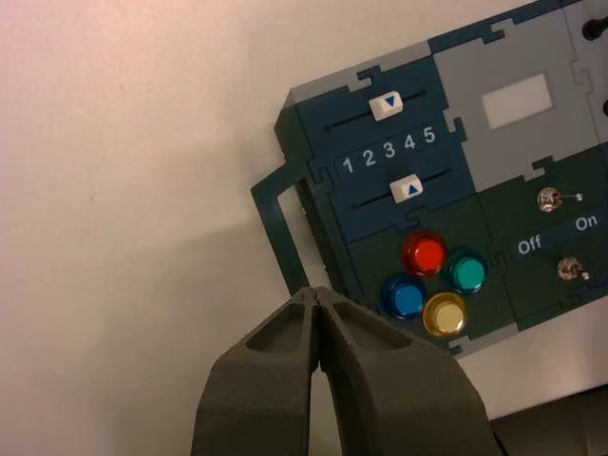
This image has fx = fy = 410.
**Question:** Which one is closer to the lens, the spot at pixel (92, 344) or the twin white slider at (386, 105), in this image? Use a full sentence.
**Answer:** Of the twin white slider at (386, 105) and the spot at pixel (92, 344), the one nearer the lens is the twin white slider at (386, 105).

**Question:** From where this photo was taken, how far away is the bottom slider at (407, 188)? Use a full sentence.
**Answer:** From the viewpoint of this photo, the bottom slider at (407, 188) is 26.9 centimeters away.

**Question:** Which is the far one, the spot at pixel (134, 168) or the spot at pixel (386, 433)? Use a full sentence.
**Answer:** Between the spot at pixel (134, 168) and the spot at pixel (386, 433), the object deeper in the scene is the spot at pixel (134, 168).

